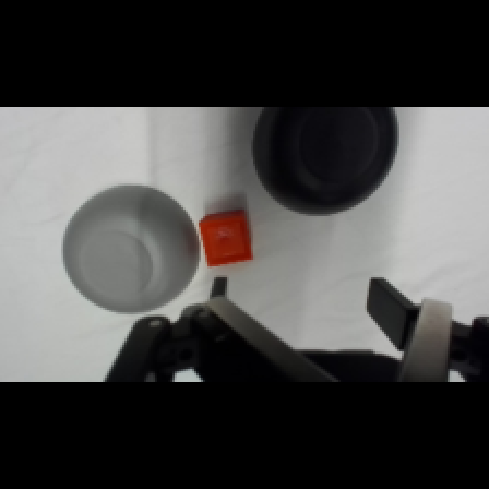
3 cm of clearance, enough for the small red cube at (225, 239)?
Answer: no
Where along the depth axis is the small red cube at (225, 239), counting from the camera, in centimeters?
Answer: 30.9 cm
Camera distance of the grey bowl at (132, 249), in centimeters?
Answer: 29.4 cm
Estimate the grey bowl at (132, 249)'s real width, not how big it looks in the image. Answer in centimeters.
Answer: 15.0 cm
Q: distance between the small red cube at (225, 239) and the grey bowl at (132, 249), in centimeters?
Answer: 10.5 cm
